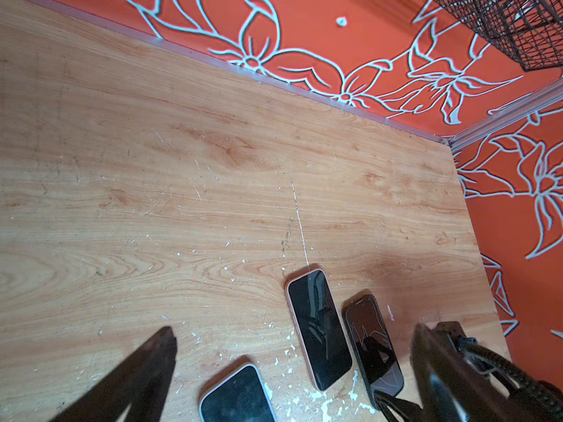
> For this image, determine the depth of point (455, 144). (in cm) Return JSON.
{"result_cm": 74.3}
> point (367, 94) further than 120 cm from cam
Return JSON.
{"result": false}
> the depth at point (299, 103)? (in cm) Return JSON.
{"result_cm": 48.1}
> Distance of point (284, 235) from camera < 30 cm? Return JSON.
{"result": false}
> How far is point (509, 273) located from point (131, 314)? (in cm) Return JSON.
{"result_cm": 86.8}
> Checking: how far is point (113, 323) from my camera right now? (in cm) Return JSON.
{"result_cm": 27.2}
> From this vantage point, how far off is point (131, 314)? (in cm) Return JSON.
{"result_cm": 28.0}
